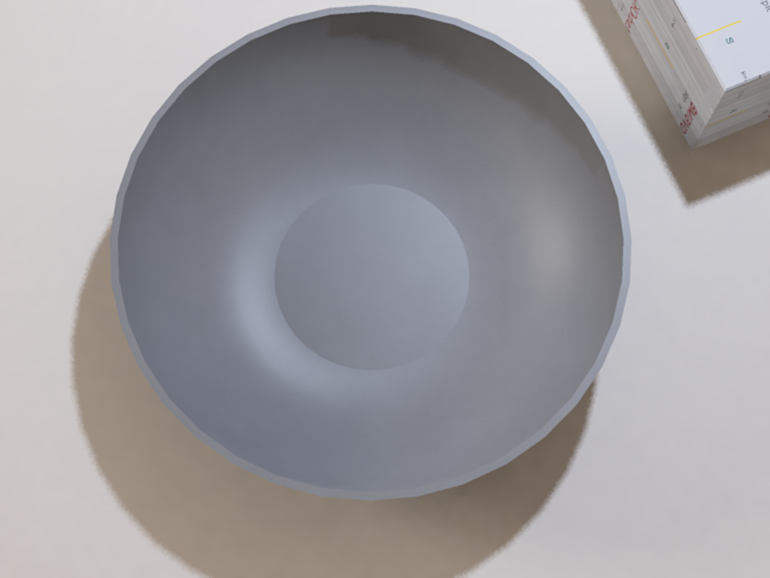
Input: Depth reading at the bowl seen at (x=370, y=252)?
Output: About 55.4 centimetres.
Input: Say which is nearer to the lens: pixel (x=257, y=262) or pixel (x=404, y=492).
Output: Pixel (x=404, y=492).
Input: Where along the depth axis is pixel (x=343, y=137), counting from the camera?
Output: About 56.4 centimetres.
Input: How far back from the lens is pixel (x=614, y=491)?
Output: About 53.0 centimetres.
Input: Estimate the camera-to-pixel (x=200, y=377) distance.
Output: About 51.8 centimetres.
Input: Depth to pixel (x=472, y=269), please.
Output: About 55.2 centimetres.
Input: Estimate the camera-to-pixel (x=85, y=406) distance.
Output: About 54.0 centimetres.
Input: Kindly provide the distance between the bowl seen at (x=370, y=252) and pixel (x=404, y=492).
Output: About 11.6 centimetres.
